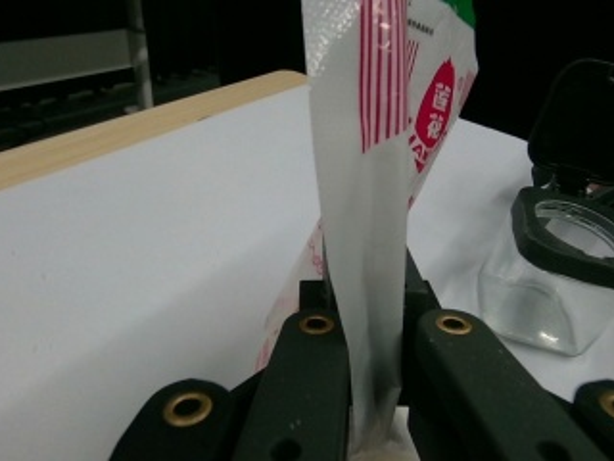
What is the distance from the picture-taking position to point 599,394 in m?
0.06

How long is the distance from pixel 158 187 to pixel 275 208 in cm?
10.5

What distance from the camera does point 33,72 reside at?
155.0 centimetres

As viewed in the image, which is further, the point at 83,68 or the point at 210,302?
the point at 83,68

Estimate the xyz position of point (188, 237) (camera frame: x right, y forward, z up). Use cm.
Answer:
(-9.1, 32.6, -0.5)

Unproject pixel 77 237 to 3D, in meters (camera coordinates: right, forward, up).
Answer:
(-0.167, 0.310, -0.005)

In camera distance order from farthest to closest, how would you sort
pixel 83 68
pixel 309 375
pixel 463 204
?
pixel 83 68 > pixel 463 204 > pixel 309 375

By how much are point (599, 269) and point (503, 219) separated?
180 mm

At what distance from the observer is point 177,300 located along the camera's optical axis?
0.902ft

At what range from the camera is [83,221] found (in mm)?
323

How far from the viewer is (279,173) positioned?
16.25 inches

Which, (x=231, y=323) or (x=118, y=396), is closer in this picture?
(x=118, y=396)

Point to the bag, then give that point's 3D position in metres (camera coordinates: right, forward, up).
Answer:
(377, 145), at (0.011, 0.065, 0.013)

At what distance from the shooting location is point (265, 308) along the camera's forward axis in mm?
279

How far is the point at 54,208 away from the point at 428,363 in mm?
344

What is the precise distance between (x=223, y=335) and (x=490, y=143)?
1.410ft

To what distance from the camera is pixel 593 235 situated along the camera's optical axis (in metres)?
0.25

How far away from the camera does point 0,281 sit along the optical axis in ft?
0.89
